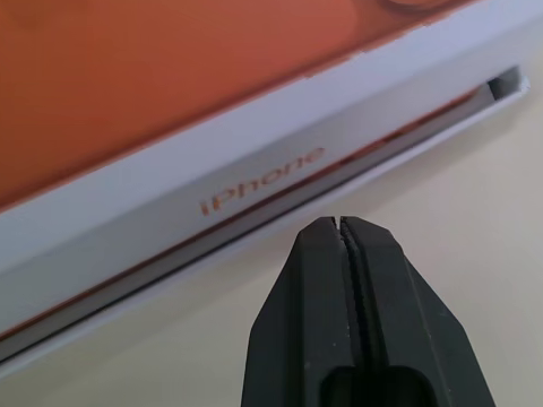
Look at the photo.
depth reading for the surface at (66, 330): 10.7cm
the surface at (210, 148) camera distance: 9.5cm
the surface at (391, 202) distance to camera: 12.9cm
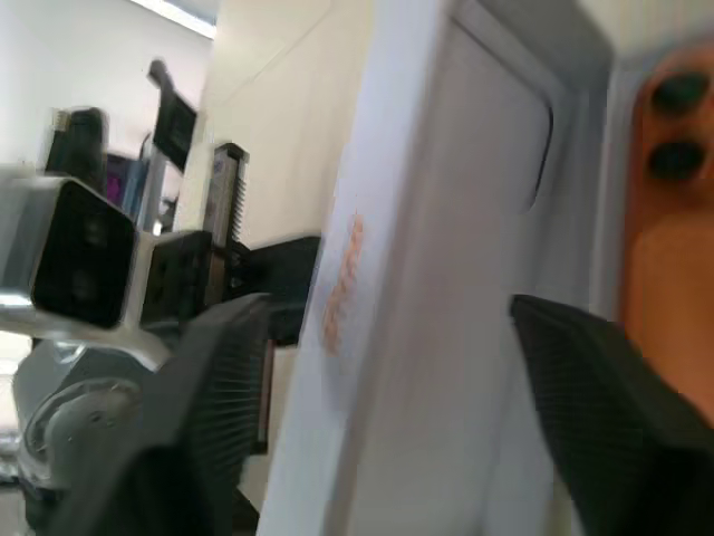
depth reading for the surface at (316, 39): 36.2cm
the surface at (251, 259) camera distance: 16.5cm
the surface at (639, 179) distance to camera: 13.2cm
